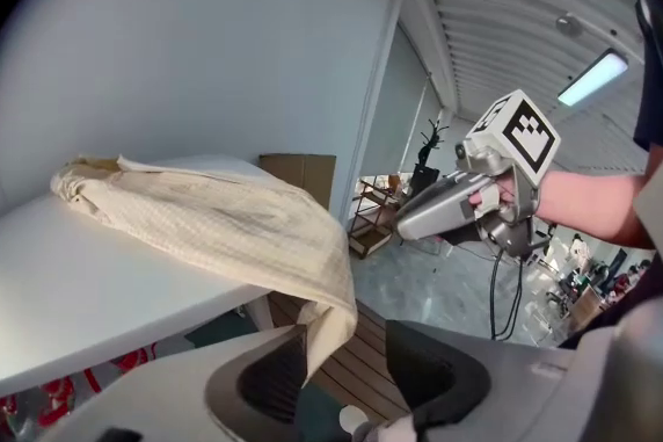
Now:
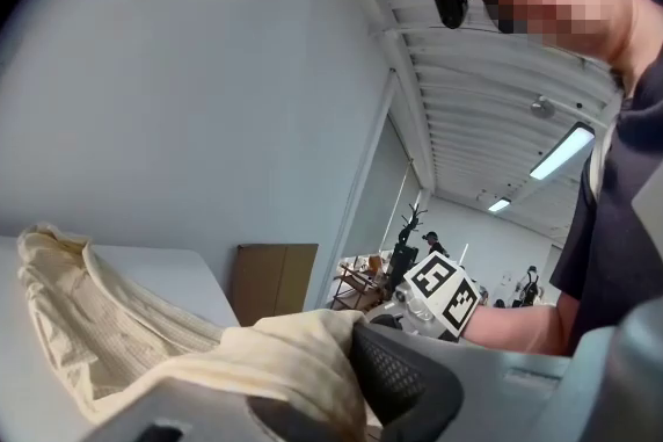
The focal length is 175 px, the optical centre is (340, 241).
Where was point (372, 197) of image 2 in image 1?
[388, 112]
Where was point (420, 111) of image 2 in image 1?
[435, 21]
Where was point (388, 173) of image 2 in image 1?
[405, 87]
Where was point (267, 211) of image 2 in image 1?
[282, 121]
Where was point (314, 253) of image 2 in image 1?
[333, 165]
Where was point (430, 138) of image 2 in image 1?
[449, 51]
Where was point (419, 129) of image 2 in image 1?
[435, 39]
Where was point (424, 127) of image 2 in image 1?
[441, 38]
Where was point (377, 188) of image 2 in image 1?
[393, 102]
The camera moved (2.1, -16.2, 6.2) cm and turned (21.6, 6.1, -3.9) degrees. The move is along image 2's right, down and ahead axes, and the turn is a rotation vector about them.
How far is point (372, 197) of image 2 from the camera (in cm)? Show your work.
Match in image 1: (388, 112)
Lens distortion: too large to triangulate
Depth ~ 218.6 cm
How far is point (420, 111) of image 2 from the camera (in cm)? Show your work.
Match in image 1: (435, 21)
Lens distortion: too large to triangulate
Depth ~ 177.4 cm
